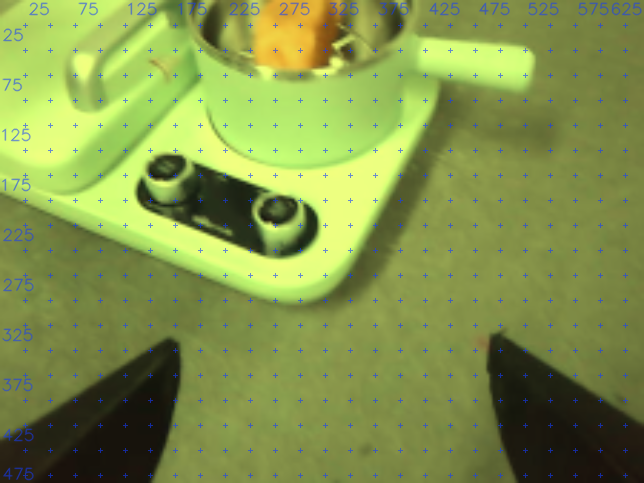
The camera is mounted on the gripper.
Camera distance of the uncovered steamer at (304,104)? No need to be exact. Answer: Around 36 cm.
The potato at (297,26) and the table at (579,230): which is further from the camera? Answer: The table.
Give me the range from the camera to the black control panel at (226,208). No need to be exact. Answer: Around 39 cm.
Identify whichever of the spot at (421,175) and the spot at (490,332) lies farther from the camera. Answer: The spot at (421,175).
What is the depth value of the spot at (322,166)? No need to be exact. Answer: Around 41 cm.
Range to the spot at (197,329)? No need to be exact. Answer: Around 40 cm.
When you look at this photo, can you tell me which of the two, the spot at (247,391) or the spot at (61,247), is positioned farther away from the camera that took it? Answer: The spot at (61,247).
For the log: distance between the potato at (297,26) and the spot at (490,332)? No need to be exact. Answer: Around 24 cm.
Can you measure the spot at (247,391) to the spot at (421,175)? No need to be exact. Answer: Around 23 cm.
